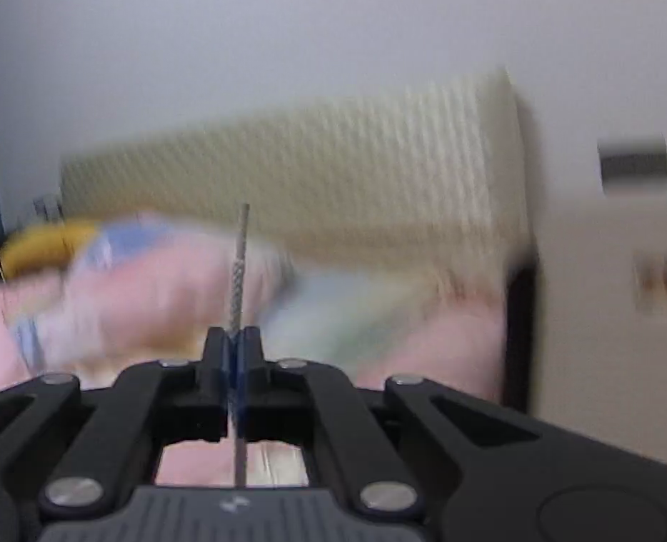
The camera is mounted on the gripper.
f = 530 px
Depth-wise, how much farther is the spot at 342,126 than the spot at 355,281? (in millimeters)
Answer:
Approx. 168 millimeters.
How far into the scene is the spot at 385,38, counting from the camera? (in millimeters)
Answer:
Approx. 1257 millimeters.
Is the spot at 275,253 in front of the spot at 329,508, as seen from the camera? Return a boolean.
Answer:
False
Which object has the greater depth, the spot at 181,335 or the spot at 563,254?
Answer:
The spot at 181,335.
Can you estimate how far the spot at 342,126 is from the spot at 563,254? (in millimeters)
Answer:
Approx. 1020 millimeters.
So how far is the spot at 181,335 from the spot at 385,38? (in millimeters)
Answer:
Approx. 875 millimeters.
